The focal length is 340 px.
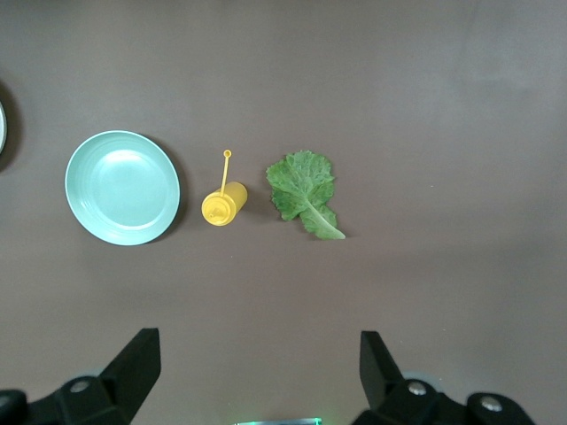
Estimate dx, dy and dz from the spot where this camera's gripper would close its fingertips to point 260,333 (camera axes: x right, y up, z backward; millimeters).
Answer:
(-37, -172, -500)

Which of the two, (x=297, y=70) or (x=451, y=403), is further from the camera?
(x=297, y=70)

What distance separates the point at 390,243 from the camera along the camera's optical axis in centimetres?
62.8

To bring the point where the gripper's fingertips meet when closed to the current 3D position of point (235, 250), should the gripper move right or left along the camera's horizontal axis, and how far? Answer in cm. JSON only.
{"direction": "left", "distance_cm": 8.2}

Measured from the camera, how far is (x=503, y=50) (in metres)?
0.56

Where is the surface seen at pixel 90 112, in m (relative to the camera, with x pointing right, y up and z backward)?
(-0.336, 0.175, -0.587)

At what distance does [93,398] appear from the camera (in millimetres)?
100

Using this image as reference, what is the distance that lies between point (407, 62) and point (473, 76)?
0.11 meters

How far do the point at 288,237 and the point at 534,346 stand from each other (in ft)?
1.74

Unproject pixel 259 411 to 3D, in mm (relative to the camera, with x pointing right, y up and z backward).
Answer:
(-54, -405, -699)

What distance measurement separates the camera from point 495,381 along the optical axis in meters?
0.68

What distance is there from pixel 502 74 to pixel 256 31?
0.42 m

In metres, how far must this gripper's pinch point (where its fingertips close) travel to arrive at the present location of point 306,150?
0.47

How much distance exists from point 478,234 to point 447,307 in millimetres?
151

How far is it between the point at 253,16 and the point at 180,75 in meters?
0.15

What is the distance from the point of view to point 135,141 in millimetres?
578

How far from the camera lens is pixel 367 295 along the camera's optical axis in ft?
2.12

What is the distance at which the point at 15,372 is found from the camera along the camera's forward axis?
68.5 centimetres

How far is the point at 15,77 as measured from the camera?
577mm

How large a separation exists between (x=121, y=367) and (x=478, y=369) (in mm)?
756

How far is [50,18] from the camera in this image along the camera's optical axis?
55.9cm

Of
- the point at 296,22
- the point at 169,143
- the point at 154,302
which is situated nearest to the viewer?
the point at 296,22

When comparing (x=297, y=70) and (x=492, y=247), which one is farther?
(x=492, y=247)

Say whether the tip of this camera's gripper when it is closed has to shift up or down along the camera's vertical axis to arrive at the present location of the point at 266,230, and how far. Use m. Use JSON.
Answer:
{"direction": "up", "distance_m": 0.029}

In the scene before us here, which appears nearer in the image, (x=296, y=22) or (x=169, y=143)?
(x=296, y=22)

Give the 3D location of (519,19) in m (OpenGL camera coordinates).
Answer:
(0.380, 0.317, -0.553)

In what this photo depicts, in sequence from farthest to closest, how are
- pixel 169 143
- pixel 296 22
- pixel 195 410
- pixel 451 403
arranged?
pixel 195 410
pixel 169 143
pixel 296 22
pixel 451 403
